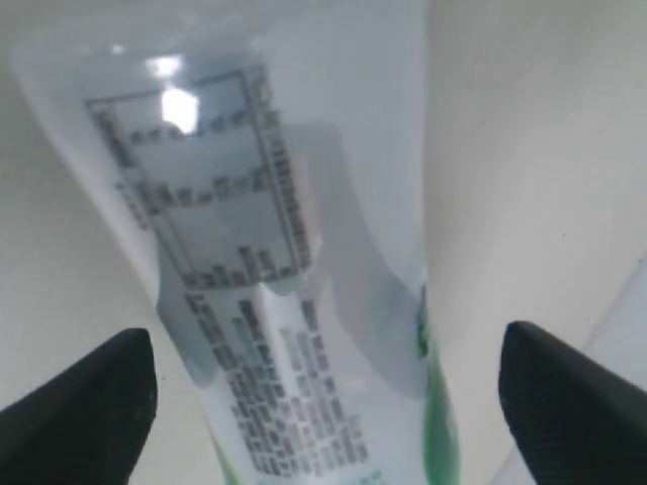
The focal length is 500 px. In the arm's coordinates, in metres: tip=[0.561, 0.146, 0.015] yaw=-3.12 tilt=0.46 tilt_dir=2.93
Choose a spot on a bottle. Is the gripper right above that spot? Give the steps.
Bottle: at (294, 253)
Where the gripper would land: (328, 363)
Gap right in the image ~ -0.017 m
Gap up in the image ~ 0.045 m
Image right, in the arm's axes = (cos(yaw), sin(yaw)) = (cos(-3.12), sin(-3.12)) = (-1.000, -0.022)
Image up, in the arm's axes = (-sin(yaw), cos(yaw)) = (0.022, -1.000)
Move = gap right * image right + gap up * image up = -0.017 * (-1.000, -0.022) + 0.045 * (0.022, -1.000) = (0.018, -0.045) m
Target = tip + move = (0.561, 0.146) + (0.018, -0.045) = (0.579, 0.101) m
Distance to move = sqrt(0.018**2 + (-0.045)**2) = 0.048 m
Lined up (within 0.02 m)? 0.048 >= 0.02, so no
